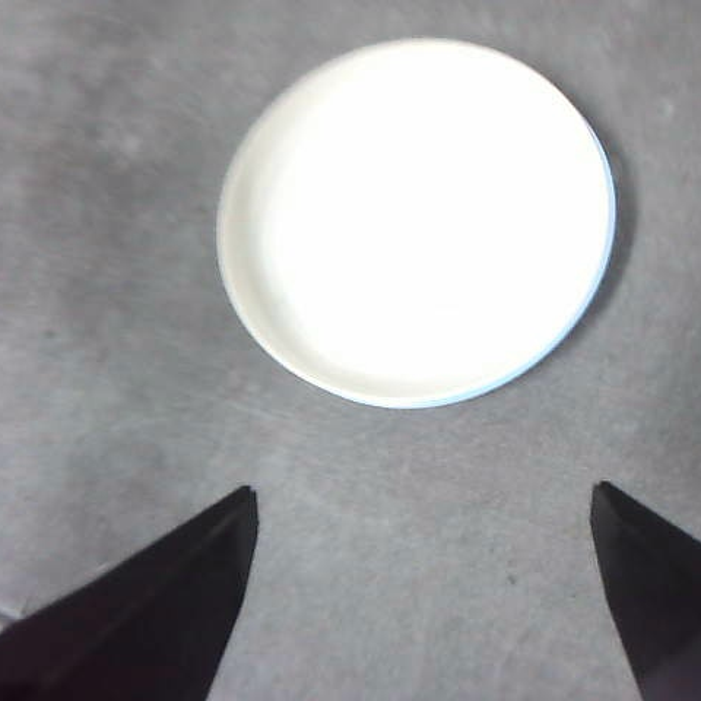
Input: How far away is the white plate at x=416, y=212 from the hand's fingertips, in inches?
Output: 10.5 in
